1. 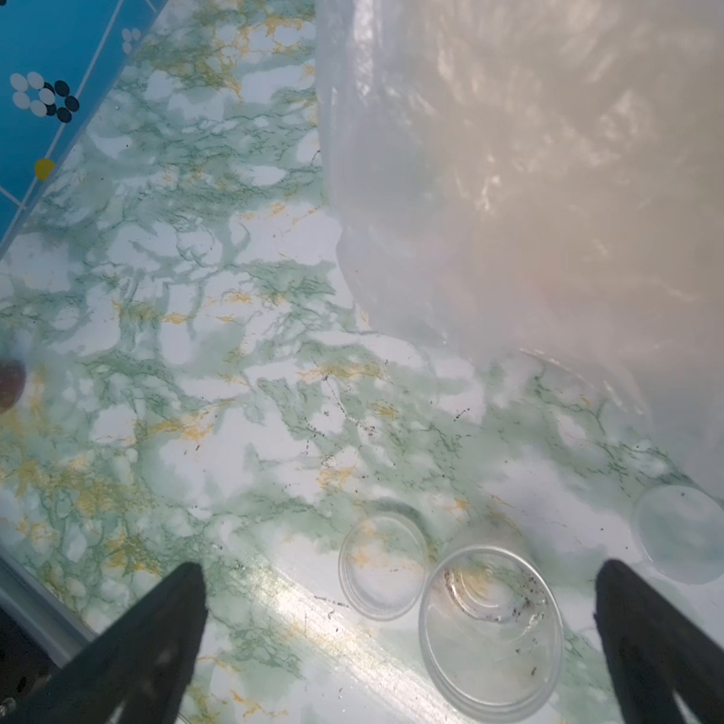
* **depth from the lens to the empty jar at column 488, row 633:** 277 mm
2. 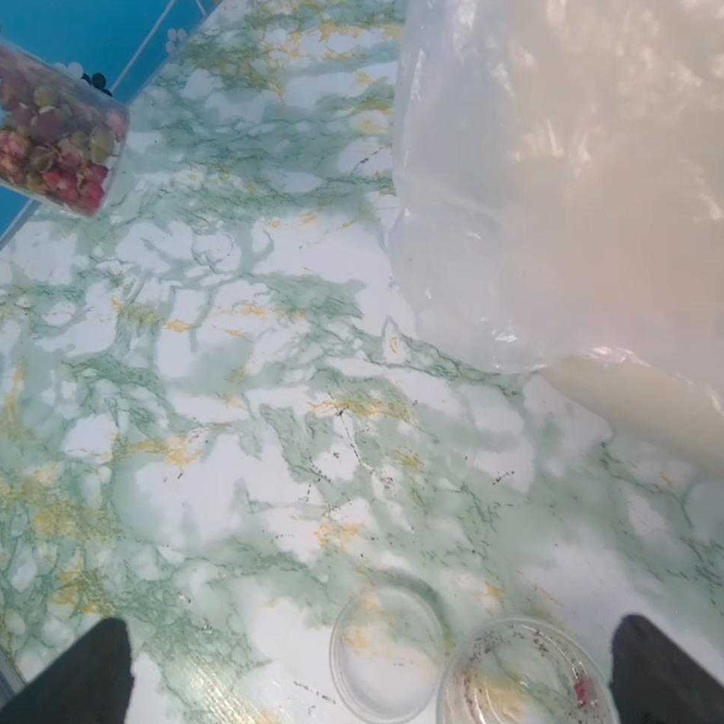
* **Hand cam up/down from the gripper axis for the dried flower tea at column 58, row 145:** up
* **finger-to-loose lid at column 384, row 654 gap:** 228 mm
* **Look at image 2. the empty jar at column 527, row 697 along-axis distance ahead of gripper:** 104 mm
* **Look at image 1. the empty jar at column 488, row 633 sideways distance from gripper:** right by 66 mm
